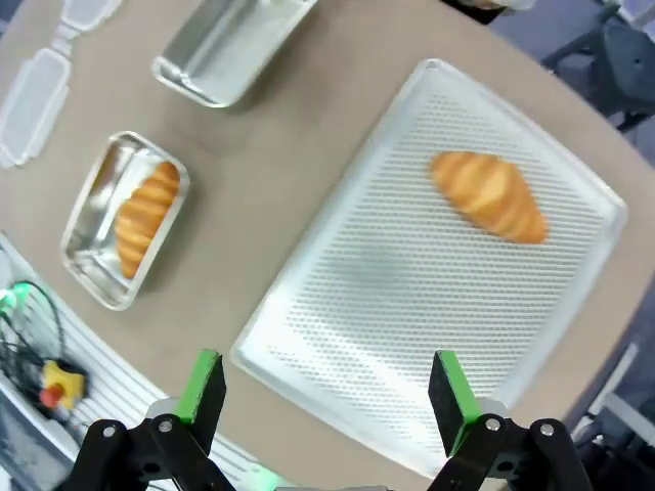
Find the real distance, not the image one, between the filled container seen at column 92, row 251 and the tray croissant seen at column 488, row 194. (Unit: centimetres) 47.1 cm
Is the surface at column 39, row 234 in excess of 110 cm from the lens? No
Find the depth of the tray croissant seen at column 488, row 194. (Unit: centimetres) 32.9 cm
